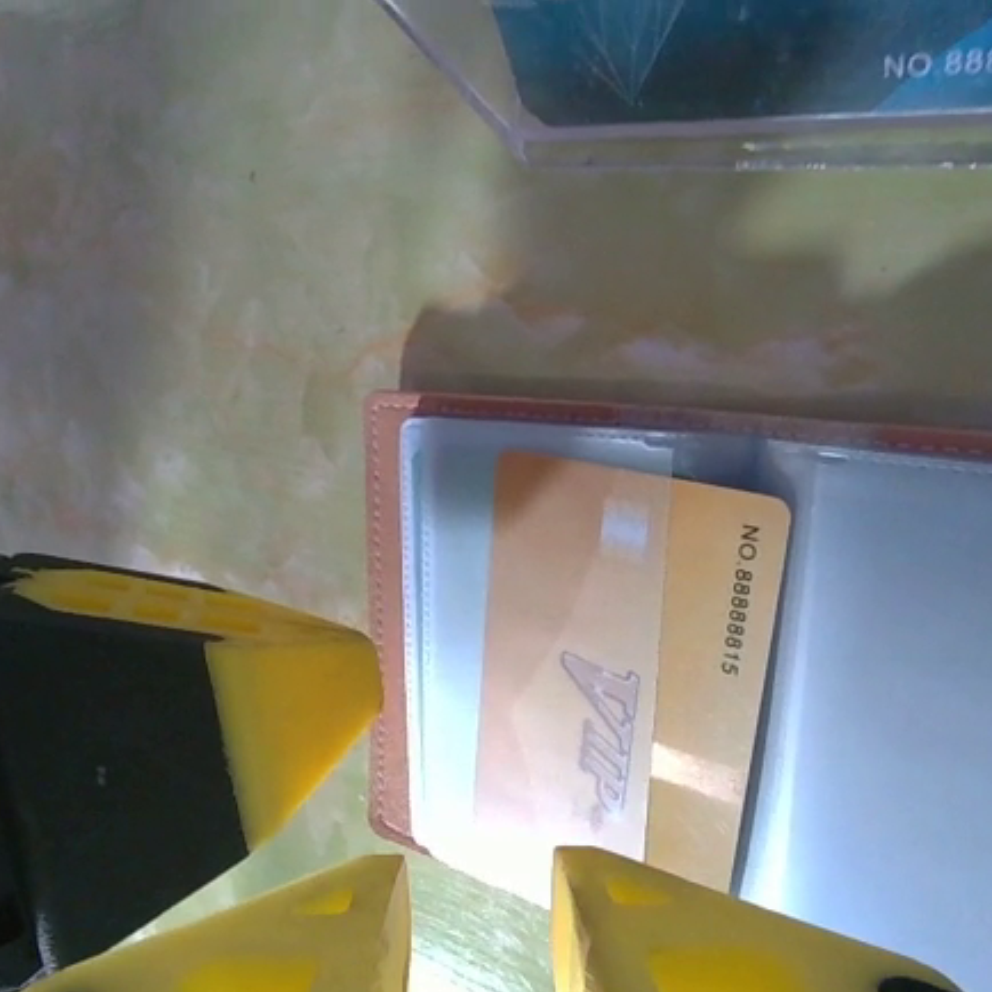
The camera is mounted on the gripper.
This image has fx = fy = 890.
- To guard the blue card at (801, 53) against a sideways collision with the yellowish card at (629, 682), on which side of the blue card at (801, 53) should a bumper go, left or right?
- left
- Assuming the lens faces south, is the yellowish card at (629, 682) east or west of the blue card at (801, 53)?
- east
